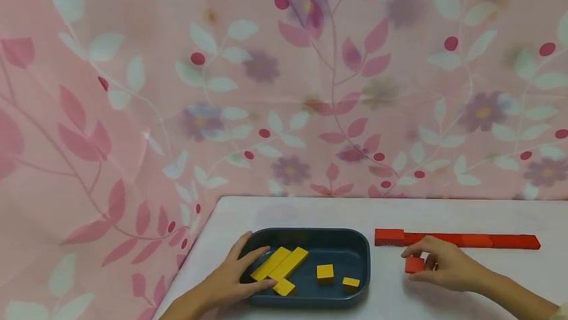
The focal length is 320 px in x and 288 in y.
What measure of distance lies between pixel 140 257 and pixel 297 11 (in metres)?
0.501

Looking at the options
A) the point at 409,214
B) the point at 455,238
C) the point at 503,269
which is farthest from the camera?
the point at 409,214

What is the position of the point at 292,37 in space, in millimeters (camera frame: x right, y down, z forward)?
(17, -228, 561)

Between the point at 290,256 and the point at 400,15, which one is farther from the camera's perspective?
the point at 290,256

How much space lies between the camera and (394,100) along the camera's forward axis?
0.592 m

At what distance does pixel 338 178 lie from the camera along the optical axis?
2.446 ft

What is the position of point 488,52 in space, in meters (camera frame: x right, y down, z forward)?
(0.349, -0.206, 0.511)

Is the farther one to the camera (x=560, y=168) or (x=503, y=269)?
(x=560, y=168)

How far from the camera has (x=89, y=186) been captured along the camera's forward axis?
418 millimetres

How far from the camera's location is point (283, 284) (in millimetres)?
553

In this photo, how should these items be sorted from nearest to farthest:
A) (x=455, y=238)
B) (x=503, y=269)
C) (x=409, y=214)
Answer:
(x=503, y=269)
(x=455, y=238)
(x=409, y=214)

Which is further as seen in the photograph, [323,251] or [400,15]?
[323,251]

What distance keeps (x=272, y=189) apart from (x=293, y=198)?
5.8 centimetres

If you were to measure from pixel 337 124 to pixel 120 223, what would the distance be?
415 millimetres

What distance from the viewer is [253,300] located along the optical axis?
0.577 m

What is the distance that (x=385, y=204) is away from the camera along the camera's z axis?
0.733 m

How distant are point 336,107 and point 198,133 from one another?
307mm

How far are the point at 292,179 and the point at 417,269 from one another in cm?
37.9

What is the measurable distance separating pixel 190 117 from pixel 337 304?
0.500m

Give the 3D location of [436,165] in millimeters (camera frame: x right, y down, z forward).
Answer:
(339, 12, 664)

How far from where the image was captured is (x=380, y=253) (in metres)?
0.606

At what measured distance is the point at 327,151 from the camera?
2.292ft

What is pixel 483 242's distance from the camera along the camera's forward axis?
1.869 feet
